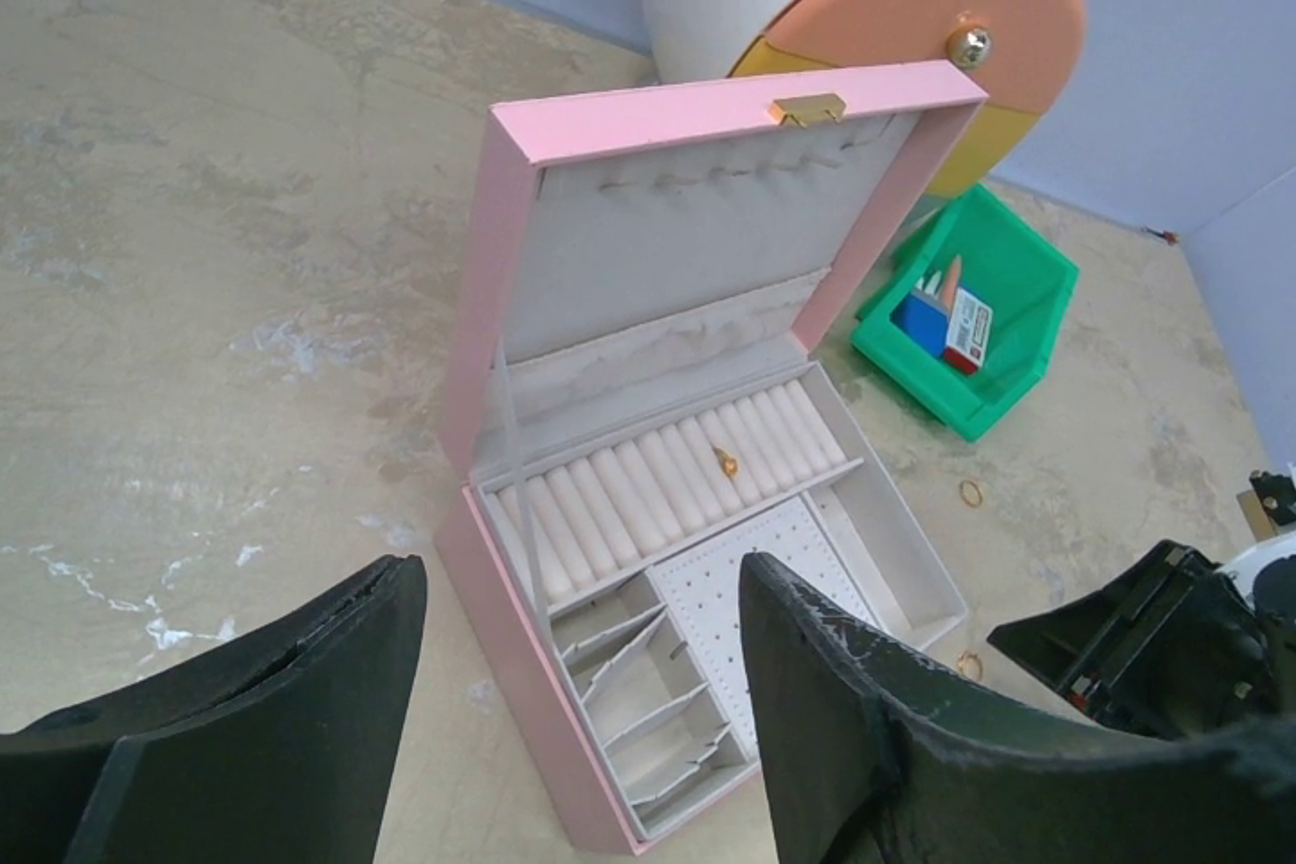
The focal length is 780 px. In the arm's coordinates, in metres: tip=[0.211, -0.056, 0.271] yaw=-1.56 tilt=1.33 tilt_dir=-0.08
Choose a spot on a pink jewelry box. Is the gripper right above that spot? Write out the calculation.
Pink jewelry box: pixel (690, 207)
Going straight down, the gripper lands at: (399, 733)
Offset right in the image ~ 0.063 m
Offset up in the image ~ 0.175 m
Image right, in the arm's axes = (cos(yaw), sin(yaw)) = (cos(-1.56), sin(-1.56)) = (0.011, -1.000)
Image up, in the arm's axes = (-sin(yaw), cos(yaw)) = (1.000, 0.011)
Move = offset right * image right + offset up * image up = 0.063 * (0.011, -1.000) + 0.175 * (1.000, 0.011) = (0.176, -0.061) m
Target = tip + move = (0.211, -0.056) + (0.176, -0.061) = (0.387, -0.117) m
Length of the move = sqrt(0.176**2 + (-0.061)**2) = 0.186 m
Lined up (within 0.02 m)? 0.186 >= 0.02, so no
